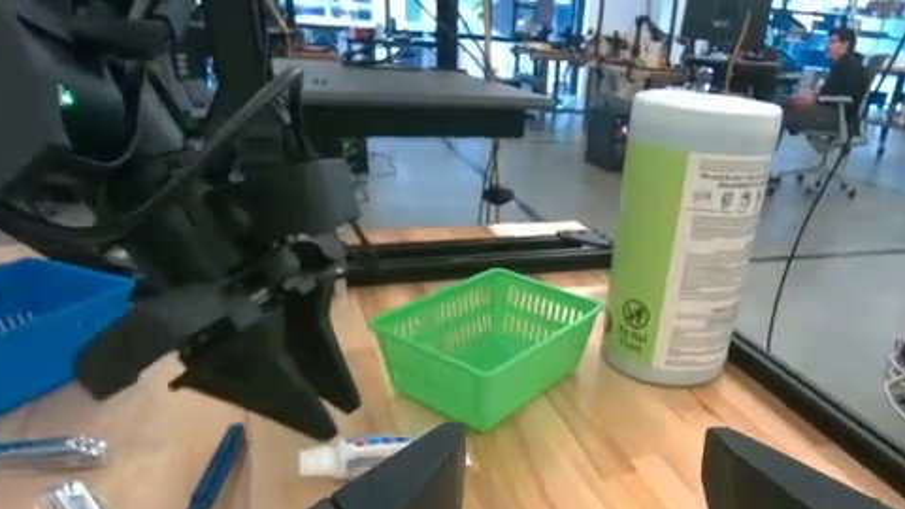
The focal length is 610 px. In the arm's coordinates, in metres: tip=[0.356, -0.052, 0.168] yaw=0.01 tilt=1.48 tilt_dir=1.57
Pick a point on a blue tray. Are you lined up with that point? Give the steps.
Blue tray: at (10, 368)
Where the gripper would land if lowered straight down: below the picture
Gap right in the picture: about -0.329 m
Gap up in the picture: about 0.241 m
Picture right, in the arm's axes = (cos(yaw), sin(yaw)) = (cos(0.01), sin(0.01)) = (1.000, 0.010)
Picture up, in the arm's axes = (-sin(yaw), cos(yaw)) = (-0.010, 1.000)
Move = gap right * picture right + gap up * picture up = -0.329 * (1.000, 0.010) + 0.241 * (-0.010, 1.000) = (-0.331, 0.238) m
Target = tip + move = (0.356, -0.052) + (-0.331, 0.238) = (0.025, 0.186) m
Length of the move = sqrt((-0.331)^2 + 0.238^2) = 0.408 m
Lined up (within 0.02 m)? 0.408 >= 0.02, so no
